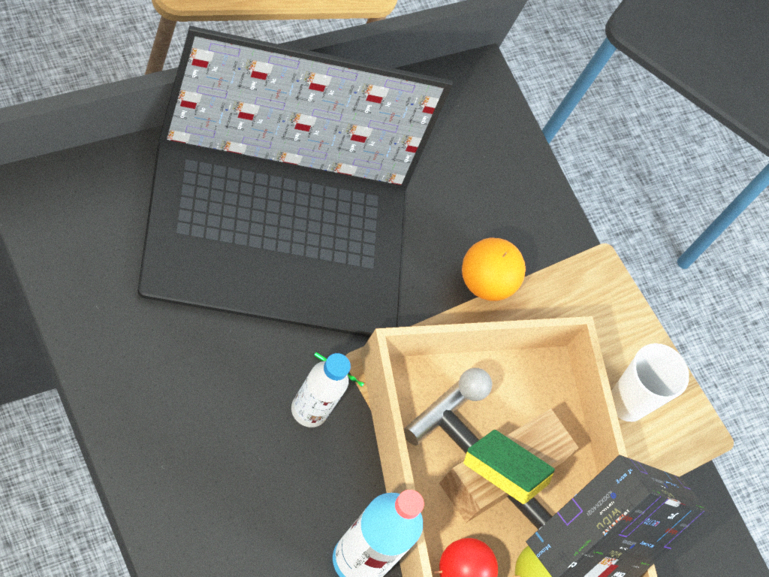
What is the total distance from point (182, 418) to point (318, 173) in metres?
0.401

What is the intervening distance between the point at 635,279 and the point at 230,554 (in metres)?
1.614

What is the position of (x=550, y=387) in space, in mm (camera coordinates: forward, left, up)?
(2270, -219, -131)

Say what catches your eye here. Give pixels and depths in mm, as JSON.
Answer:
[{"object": "cup", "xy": [655, 380], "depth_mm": 2270}, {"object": "sponge", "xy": [508, 466], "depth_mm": 2097}]

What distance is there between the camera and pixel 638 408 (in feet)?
7.321

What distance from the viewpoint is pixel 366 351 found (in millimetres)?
2194

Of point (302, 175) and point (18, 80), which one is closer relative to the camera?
point (302, 175)

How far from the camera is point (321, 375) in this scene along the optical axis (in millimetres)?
2054

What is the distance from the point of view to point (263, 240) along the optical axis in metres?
2.235

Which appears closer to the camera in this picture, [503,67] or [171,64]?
[503,67]

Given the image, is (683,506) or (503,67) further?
(503,67)

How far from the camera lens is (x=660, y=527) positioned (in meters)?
2.010

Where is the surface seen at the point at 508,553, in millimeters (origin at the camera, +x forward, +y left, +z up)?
(2149, -156, -332)

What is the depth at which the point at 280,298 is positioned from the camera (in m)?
2.206

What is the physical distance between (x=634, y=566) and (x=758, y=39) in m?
1.468

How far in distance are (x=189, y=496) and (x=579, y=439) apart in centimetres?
52.4

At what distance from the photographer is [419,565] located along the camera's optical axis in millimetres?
2040

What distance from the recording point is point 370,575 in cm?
203.8
